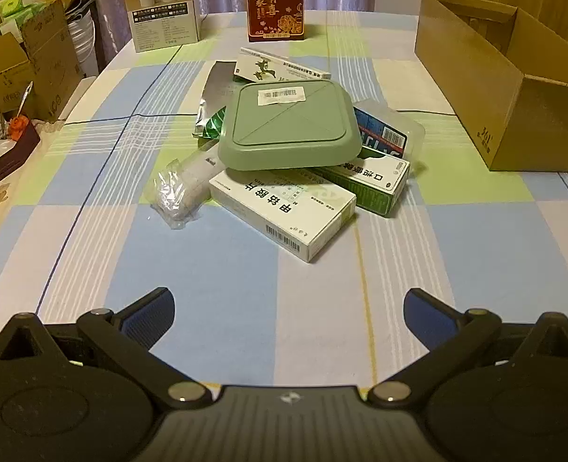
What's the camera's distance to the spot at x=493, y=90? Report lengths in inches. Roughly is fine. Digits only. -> 13
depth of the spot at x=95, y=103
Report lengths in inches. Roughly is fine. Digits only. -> 19
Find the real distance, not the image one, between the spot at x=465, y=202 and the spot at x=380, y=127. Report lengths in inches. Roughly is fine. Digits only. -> 5
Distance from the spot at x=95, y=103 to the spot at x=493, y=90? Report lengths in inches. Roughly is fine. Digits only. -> 23
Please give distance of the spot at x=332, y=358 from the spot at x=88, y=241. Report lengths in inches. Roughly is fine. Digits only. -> 10
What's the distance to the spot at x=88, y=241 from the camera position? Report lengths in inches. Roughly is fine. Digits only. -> 12
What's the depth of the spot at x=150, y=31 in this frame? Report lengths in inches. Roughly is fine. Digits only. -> 22
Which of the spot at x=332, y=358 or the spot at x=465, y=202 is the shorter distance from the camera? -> spot at x=332, y=358
